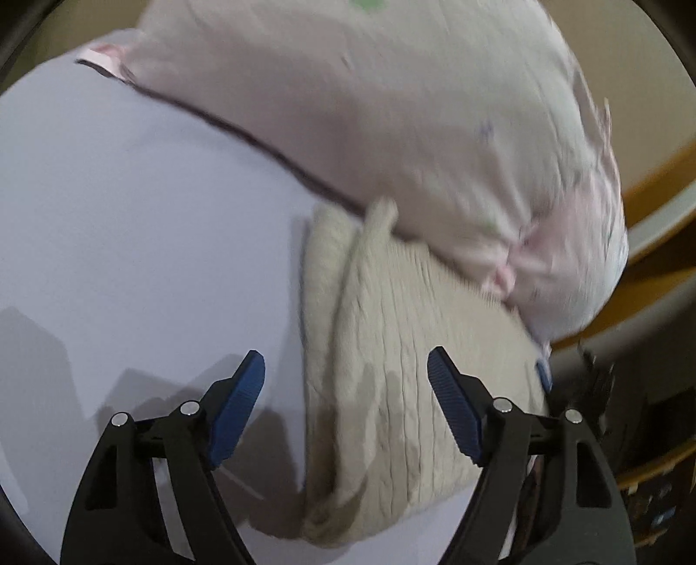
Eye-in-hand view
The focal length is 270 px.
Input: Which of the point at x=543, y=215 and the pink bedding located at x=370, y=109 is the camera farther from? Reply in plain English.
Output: For the point at x=543, y=215 versus the pink bedding located at x=370, y=109, the deeper object is the point at x=543, y=215.
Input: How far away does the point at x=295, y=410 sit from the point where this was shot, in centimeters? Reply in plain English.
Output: The depth of the point at x=295, y=410 is 12.3 centimeters.
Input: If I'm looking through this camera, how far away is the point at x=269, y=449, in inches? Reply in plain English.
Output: The camera sees the point at x=269, y=449 at a depth of 4.2 inches.
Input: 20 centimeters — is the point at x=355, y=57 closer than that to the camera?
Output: Yes
